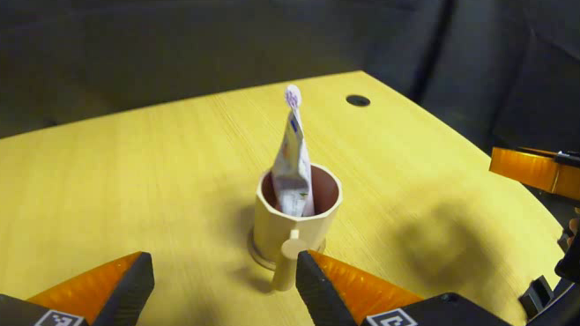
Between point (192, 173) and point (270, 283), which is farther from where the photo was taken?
point (192, 173)

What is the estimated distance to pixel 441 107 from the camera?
0.73m

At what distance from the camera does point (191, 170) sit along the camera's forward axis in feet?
1.21

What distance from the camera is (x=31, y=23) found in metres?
0.23

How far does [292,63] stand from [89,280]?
21.57 inches

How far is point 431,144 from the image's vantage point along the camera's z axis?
469mm

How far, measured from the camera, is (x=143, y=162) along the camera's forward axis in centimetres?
36.7

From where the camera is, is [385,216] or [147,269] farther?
[385,216]

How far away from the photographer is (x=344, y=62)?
0.61 metres

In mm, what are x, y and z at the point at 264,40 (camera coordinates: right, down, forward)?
(-37, -252, 467)

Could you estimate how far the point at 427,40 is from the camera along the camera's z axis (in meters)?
0.65

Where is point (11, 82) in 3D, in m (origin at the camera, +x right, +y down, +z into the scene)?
(-0.454, -0.142, 0.275)

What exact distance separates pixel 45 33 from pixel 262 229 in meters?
0.44

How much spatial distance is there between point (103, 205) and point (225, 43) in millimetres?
355

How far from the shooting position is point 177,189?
13.31 inches

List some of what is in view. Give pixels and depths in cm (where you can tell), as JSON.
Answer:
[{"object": "toothbrush", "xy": [293, 97]}, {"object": "wooden desk", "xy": [59, 198], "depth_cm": 28.7}, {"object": "cup", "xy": [295, 225], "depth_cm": 20.1}, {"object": "toothpaste", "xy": [291, 167]}]

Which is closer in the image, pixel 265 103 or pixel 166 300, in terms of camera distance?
pixel 166 300

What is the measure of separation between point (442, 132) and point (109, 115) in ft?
2.12
